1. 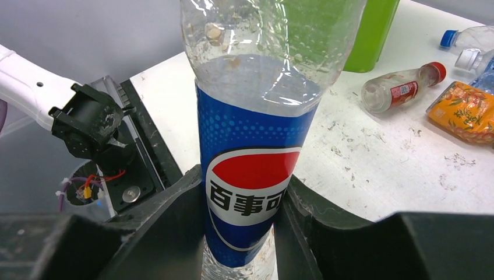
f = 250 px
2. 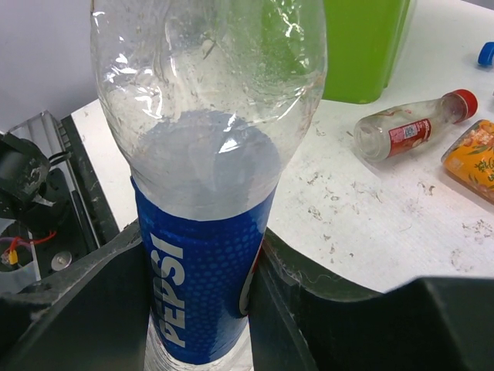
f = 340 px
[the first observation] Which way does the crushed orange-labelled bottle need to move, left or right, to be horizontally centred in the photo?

left

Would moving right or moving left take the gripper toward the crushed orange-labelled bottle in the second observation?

right

